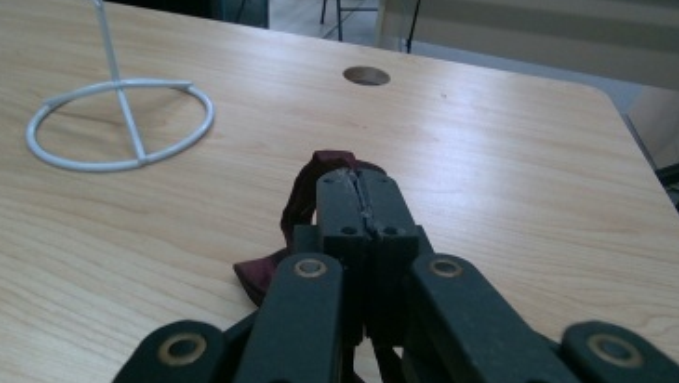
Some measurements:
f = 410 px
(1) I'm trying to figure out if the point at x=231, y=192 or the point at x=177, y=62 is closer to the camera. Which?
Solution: The point at x=231, y=192.
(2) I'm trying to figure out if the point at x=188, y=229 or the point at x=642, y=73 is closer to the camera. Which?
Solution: The point at x=188, y=229.
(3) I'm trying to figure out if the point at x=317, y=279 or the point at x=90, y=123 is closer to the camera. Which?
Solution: The point at x=317, y=279.
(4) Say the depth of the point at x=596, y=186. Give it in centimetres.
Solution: 30.5 centimetres.
